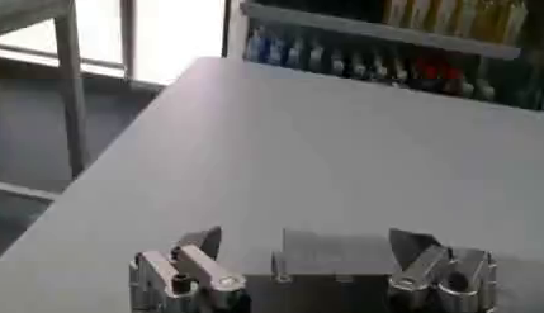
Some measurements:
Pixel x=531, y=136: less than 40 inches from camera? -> Yep.
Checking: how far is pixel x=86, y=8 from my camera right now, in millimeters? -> Approximately 2064 millimeters.
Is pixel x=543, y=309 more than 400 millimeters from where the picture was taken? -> Nope.
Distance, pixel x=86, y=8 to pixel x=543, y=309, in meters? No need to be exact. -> Approximately 2.26 meters.
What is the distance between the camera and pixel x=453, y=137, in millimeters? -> Approximately 504 millimeters.
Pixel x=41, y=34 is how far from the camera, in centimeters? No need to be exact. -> Approximately 219 centimeters.
